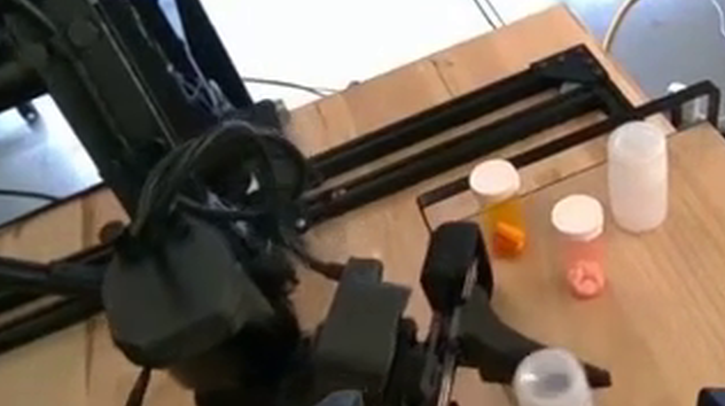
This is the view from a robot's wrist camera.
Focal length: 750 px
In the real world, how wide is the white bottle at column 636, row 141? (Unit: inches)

1.2

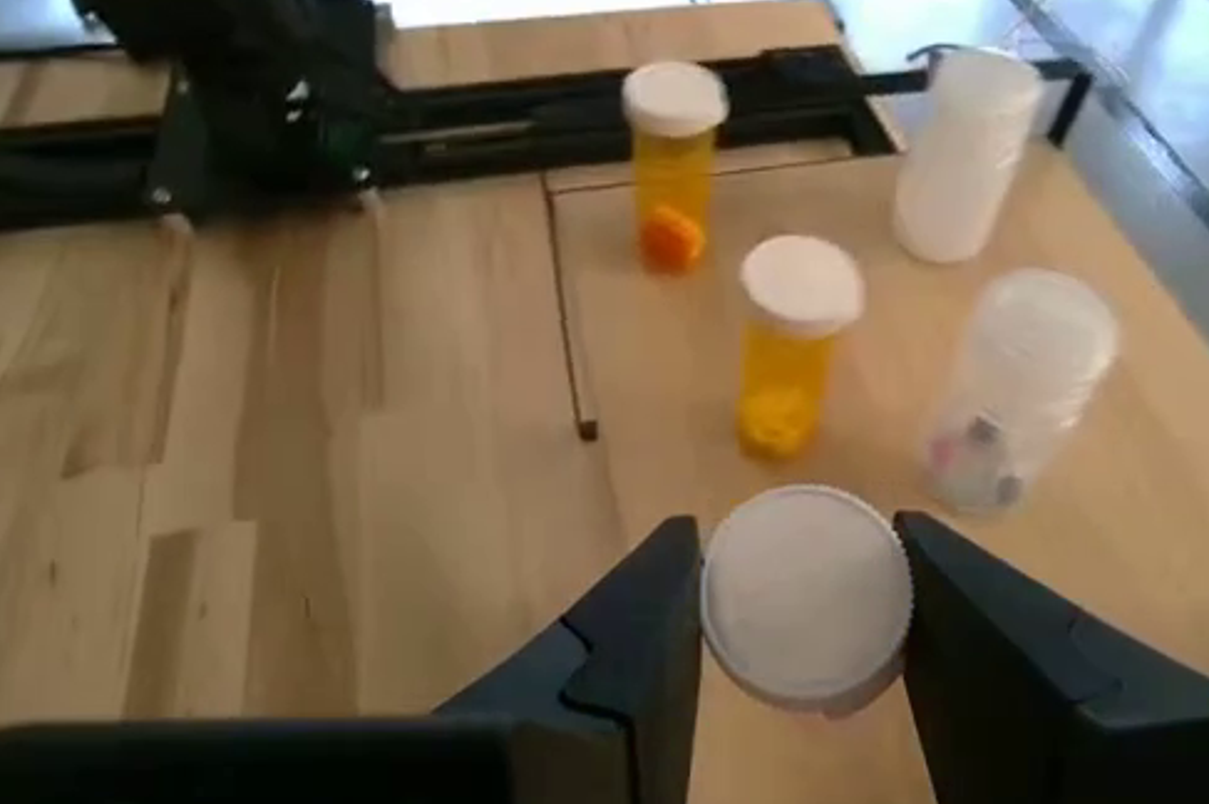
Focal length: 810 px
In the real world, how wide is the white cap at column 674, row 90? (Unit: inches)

1.1

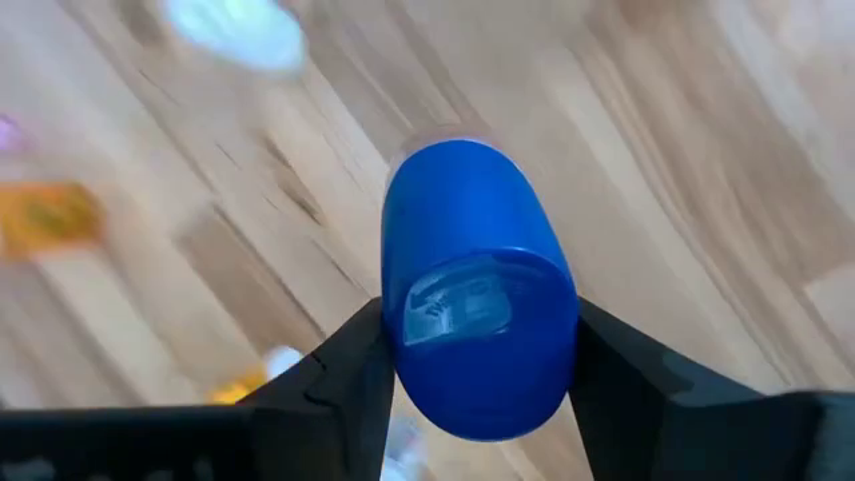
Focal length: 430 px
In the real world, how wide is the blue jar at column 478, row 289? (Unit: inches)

1.5

